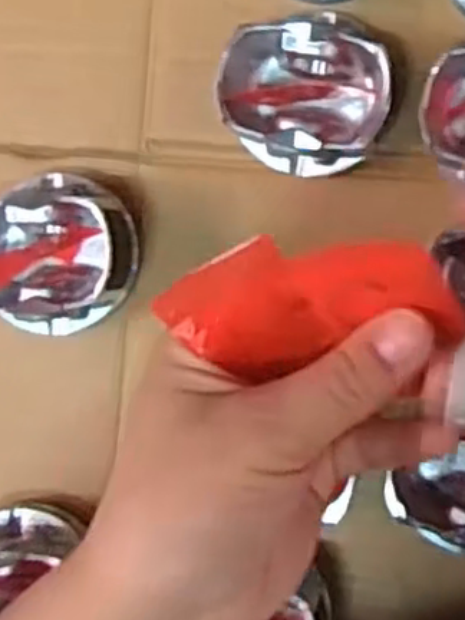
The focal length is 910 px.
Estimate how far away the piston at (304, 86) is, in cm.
39.0
